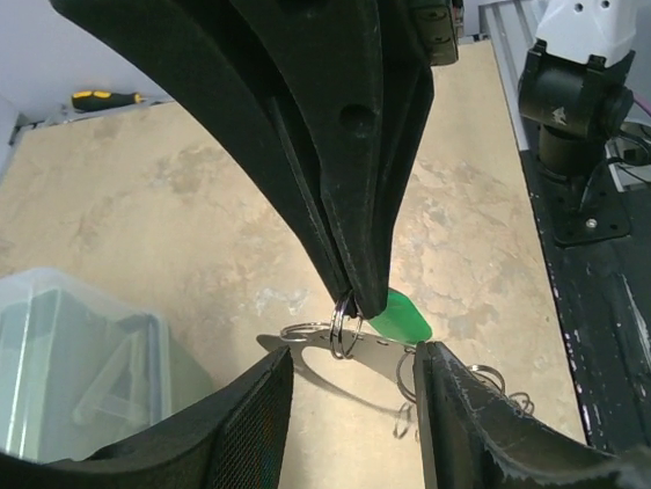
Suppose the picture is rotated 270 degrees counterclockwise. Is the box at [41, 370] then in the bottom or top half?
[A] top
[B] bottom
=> A
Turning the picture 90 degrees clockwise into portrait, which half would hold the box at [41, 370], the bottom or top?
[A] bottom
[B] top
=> B
